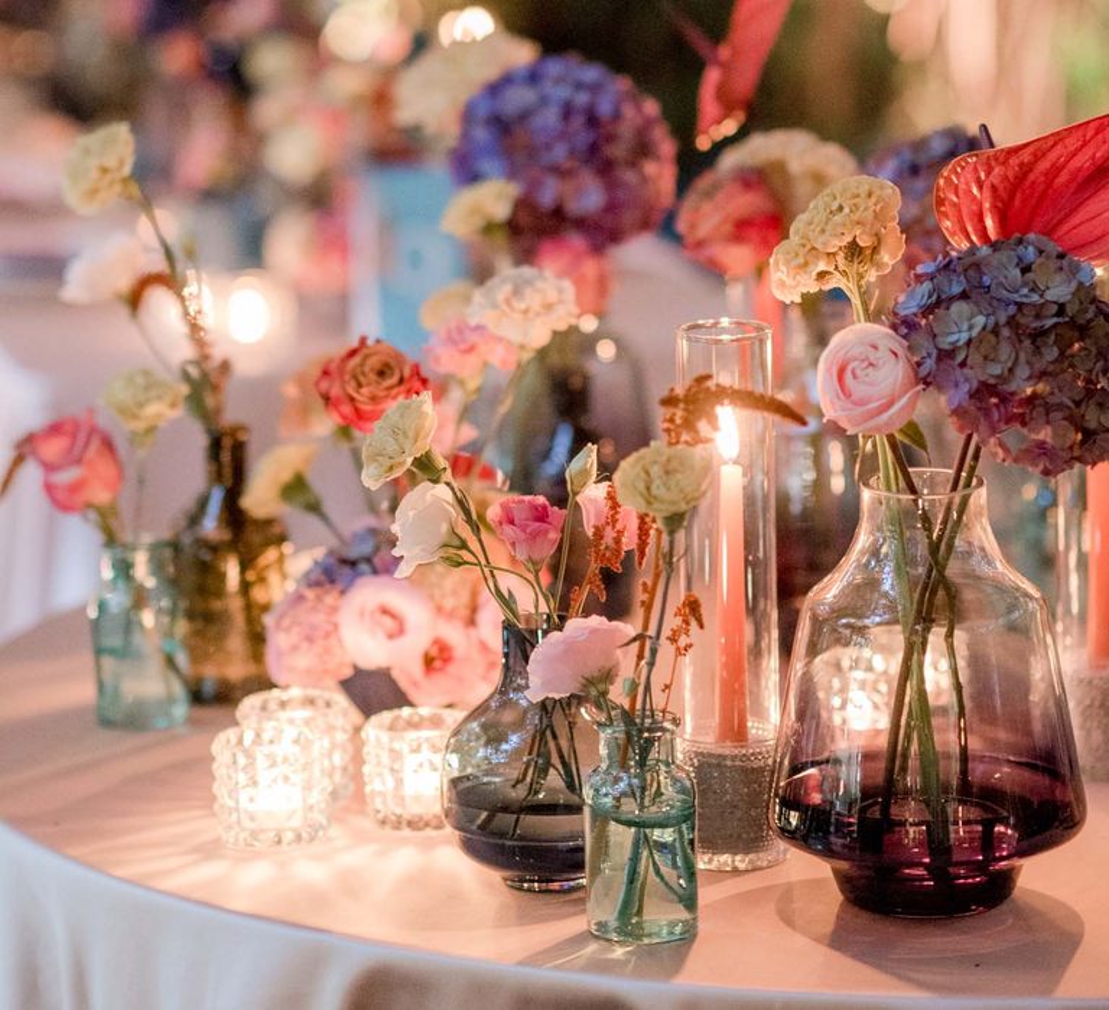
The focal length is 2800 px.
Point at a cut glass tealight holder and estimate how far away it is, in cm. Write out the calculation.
Pixel: (272, 785)
Endpoints: (264, 722), (277, 846)
Apparent span = sqrt((277 - 264)^2 + (846 - 722)^2) = 125 px
Physical span ≈ 7.1 cm
Depth = focal length * physical span / apparent span = 2800 * 7.1 / 125 = 159.0 cm
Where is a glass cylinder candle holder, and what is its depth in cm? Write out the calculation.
Pixel: (734, 605)
Endpoints: (734, 319), (734, 869)
Apparent span = 869 - 319 = 550 px
Physical span ≈ 30.2 cm
Depth = focal length * physical span / apparent span = 2800 * 30.2 / 550 = 153.7 cm
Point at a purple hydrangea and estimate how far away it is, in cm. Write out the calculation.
Pixel: (569, 152)
Endpoints: (465, 108), (673, 195)
Apparent span = sqrt((673 - 465)^2 + (195 - 108)^2) = 225 px
Physical span ≈ 16.3 cm
Depth = focal length * physical span / apparent span = 2800 * 16.3 / 225 = 202.8 cm
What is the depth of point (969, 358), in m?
1.347
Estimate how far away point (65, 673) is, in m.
1.912
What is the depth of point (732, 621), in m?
1.538
